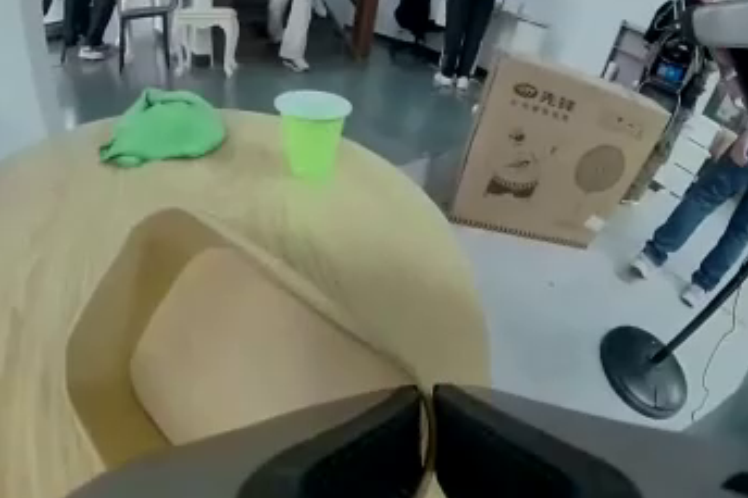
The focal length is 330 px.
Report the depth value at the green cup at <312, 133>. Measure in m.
0.306 m.
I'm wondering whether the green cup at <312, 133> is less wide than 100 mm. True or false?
True.
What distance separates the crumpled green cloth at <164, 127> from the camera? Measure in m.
0.322 m.
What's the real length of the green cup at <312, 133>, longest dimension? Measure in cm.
9.5 cm.
